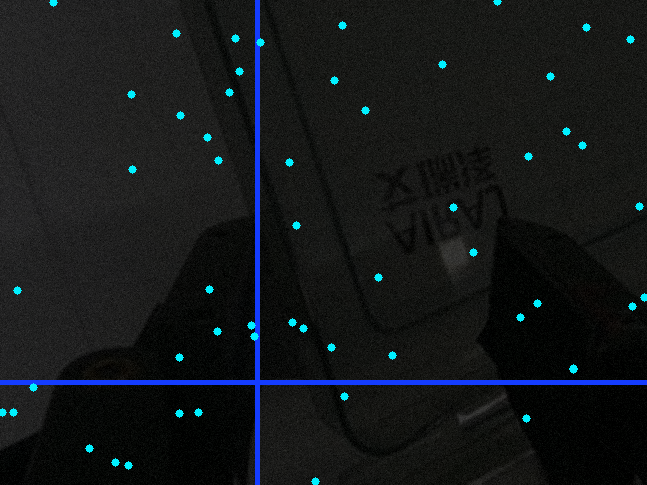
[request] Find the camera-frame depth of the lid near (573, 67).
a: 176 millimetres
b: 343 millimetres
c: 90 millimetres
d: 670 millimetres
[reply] a
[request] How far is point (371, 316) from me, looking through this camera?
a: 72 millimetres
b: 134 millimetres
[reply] b
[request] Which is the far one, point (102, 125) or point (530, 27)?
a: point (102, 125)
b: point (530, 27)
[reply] b
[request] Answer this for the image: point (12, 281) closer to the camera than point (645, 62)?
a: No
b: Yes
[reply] b
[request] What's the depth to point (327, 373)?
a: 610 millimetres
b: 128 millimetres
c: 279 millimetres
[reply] b
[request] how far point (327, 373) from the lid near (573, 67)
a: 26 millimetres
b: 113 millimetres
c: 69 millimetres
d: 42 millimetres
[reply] b
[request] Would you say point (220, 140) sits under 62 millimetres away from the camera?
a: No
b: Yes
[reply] a
